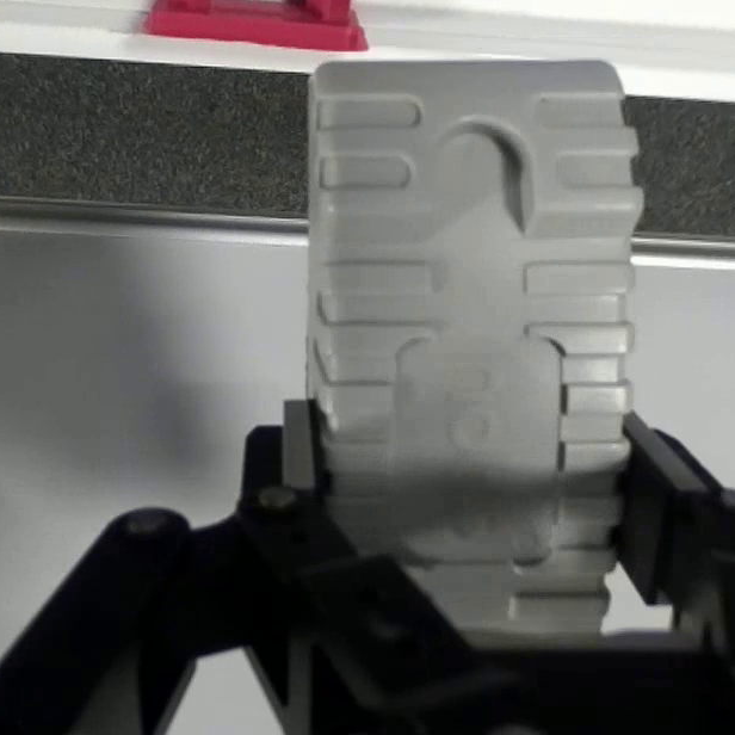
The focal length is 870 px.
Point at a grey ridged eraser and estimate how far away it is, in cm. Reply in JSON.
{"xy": [476, 282], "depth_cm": 14.5}
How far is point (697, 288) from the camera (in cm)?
49.1
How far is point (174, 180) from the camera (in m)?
1.694
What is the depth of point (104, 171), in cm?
169.4
